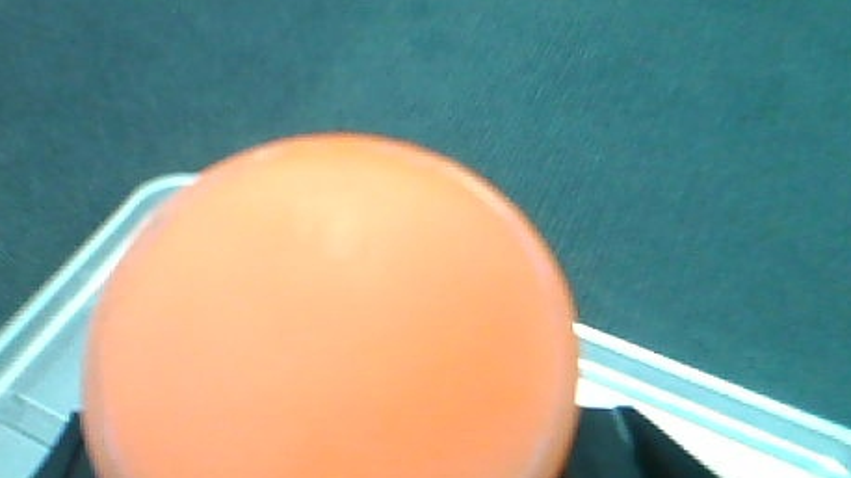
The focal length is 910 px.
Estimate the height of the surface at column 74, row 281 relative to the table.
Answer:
0.000 metres.
